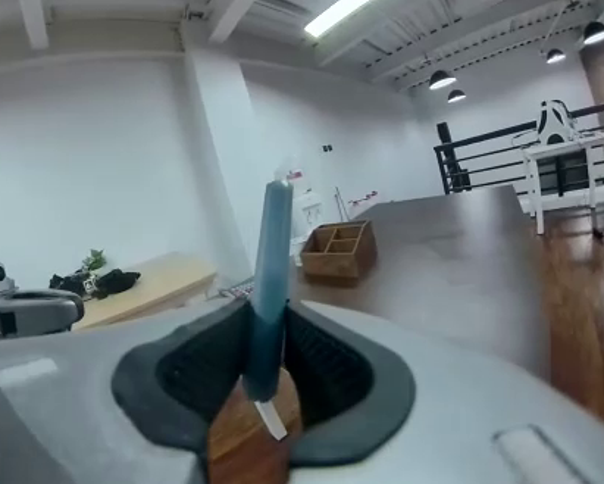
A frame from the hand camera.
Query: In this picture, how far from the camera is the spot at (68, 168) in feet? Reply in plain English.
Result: Seen from the camera, the spot at (68, 168) lies at a depth of 3.5 ft.
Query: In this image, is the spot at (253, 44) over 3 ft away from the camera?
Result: yep
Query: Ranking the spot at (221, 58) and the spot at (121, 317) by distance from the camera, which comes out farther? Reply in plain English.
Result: For the spot at (221, 58) versus the spot at (121, 317), the deeper object is the spot at (221, 58).
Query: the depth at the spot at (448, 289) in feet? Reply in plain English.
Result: The spot at (448, 289) is at a depth of 1.5 ft.
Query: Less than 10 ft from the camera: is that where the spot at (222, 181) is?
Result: yep
